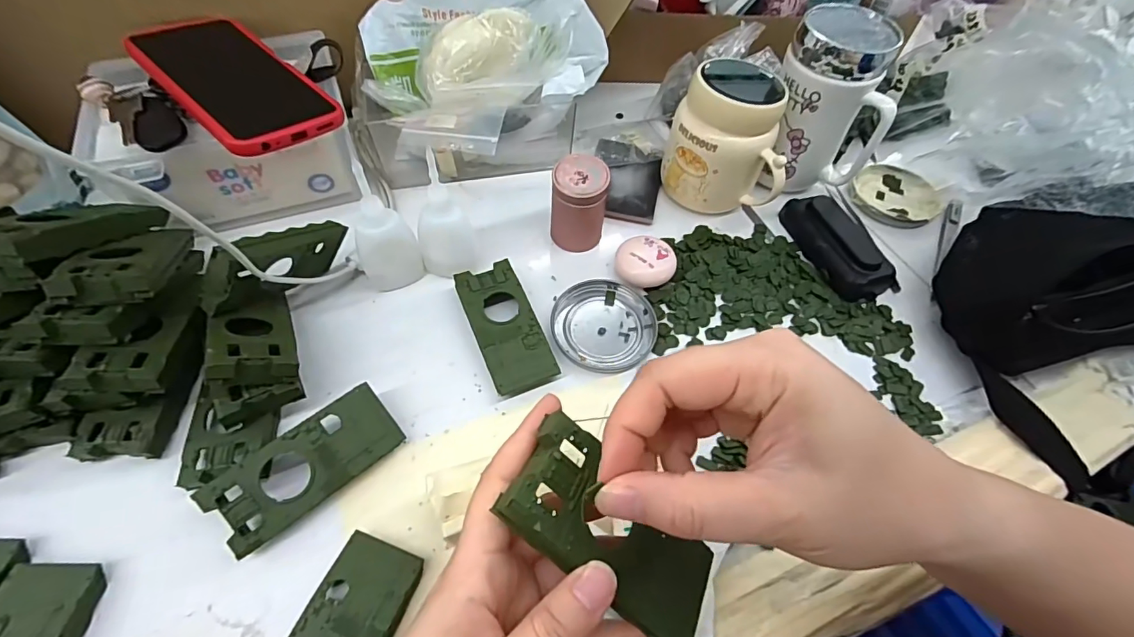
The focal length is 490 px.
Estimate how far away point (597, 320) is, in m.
0.37
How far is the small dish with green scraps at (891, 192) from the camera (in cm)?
47.3
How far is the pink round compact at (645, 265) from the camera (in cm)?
40.0
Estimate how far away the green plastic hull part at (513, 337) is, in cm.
36.3
